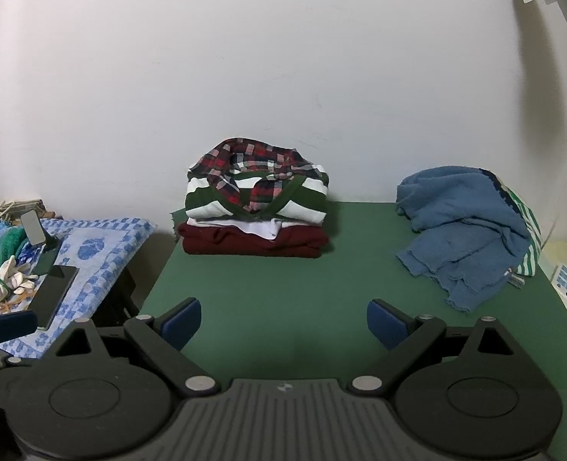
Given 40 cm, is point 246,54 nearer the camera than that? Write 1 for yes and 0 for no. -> 0
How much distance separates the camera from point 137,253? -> 75.9 cm
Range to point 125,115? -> 53.2 cm
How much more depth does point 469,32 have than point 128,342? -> 32.4 cm
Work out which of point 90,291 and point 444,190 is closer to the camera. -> point 90,291
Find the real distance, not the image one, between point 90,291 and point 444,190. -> 71.1 cm
